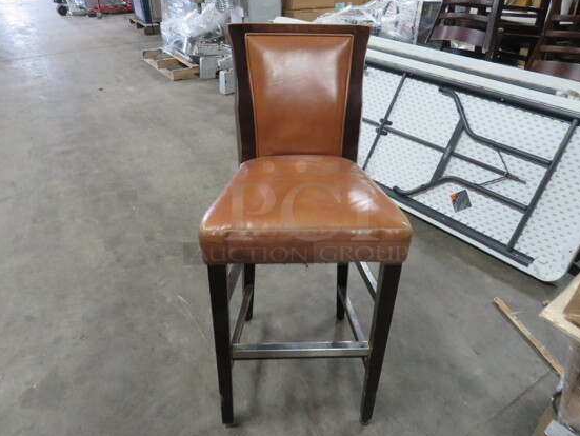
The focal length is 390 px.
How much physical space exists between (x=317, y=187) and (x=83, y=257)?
1216 mm

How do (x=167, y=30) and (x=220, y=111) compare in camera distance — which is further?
(x=167, y=30)

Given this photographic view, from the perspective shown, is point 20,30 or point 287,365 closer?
point 287,365

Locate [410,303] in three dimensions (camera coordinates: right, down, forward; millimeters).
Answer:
(448, 319, 1449)

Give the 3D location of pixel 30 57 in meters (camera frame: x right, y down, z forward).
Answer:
(-2.92, -1.81, 4.43)

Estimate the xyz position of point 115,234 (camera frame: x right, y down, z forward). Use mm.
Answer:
(-786, 73, 1782)

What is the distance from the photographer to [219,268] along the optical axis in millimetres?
806

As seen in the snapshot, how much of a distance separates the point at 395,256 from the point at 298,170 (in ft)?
1.07

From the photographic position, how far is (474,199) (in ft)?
5.61

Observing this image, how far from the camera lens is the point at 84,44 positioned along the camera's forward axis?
16.2 ft

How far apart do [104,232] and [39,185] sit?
645 millimetres

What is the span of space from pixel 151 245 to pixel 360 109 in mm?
1134

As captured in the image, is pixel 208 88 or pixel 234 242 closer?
pixel 234 242

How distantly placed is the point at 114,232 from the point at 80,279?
31 cm

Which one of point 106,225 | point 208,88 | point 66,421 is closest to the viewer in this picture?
point 66,421

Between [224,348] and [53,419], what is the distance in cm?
56

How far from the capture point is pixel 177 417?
1.09 meters

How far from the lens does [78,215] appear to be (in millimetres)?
1901

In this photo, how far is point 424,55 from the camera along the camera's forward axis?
1.89 m

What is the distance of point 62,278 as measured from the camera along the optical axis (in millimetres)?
1544

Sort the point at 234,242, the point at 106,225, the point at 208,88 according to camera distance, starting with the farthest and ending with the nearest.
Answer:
the point at 208,88
the point at 106,225
the point at 234,242

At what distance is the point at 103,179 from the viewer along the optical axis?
219 centimetres

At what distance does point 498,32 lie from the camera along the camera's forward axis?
2.12m
